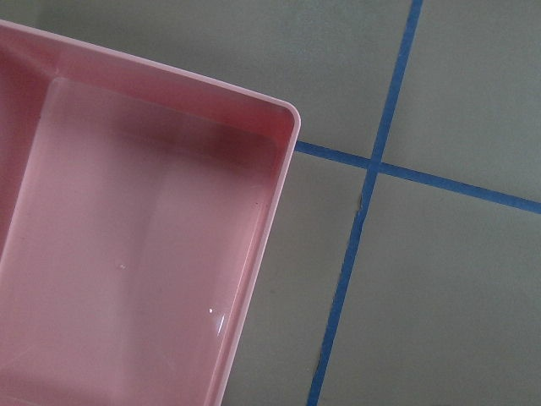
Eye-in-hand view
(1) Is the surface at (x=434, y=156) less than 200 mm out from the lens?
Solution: nope
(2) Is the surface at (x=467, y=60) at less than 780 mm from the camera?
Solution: yep
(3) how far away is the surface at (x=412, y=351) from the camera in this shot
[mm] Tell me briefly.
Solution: It's about 374 mm away.
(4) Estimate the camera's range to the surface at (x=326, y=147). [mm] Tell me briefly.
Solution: About 371 mm.
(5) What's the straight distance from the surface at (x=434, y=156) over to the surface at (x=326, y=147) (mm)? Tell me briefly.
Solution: Straight line: 103 mm.
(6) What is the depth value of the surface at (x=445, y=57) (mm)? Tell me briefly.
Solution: Maybe 372 mm.
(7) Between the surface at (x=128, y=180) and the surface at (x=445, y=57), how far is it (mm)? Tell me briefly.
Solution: It comes to 323 mm.
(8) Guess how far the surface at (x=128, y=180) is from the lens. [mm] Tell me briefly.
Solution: It's 366 mm away.
